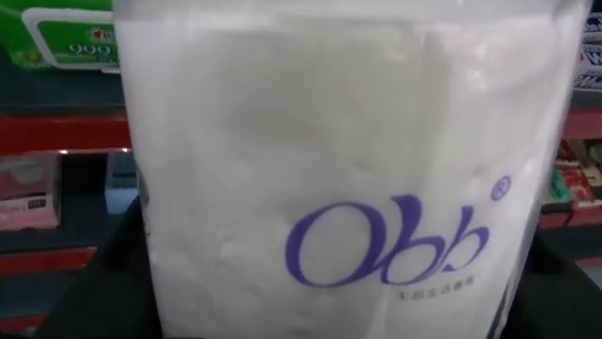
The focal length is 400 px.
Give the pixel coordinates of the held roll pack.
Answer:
(334,165)

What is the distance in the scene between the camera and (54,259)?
68.2cm

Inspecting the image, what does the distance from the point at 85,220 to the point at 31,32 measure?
483mm

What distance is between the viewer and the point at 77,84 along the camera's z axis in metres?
0.357

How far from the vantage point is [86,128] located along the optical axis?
0.356 metres

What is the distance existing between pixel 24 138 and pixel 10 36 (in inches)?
3.46

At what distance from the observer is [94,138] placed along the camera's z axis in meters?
0.363

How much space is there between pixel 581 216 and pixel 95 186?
104.7cm

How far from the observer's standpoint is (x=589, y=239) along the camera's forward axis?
4.436ft

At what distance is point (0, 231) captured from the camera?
659 millimetres

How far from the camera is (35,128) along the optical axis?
0.344m

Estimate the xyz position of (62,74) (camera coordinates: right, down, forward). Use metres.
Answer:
(-0.219, -0.087, 0.358)

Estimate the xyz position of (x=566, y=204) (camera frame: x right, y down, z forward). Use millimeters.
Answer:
(591, 77, 932)

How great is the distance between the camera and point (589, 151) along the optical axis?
1.015m

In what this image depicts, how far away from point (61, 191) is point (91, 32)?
494 millimetres
